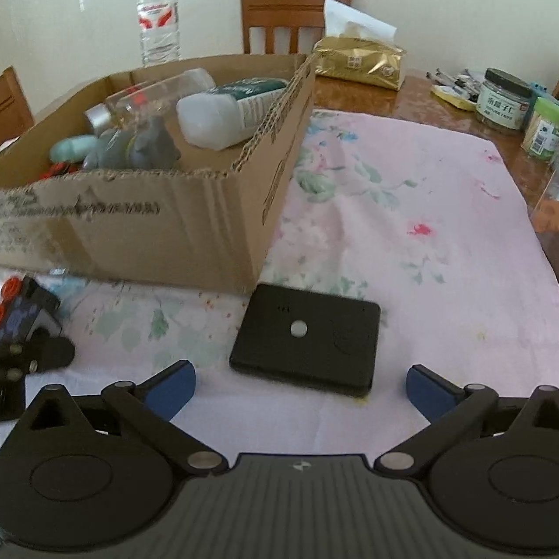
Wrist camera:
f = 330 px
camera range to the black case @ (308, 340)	153 mm.
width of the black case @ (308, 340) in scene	66 mm.
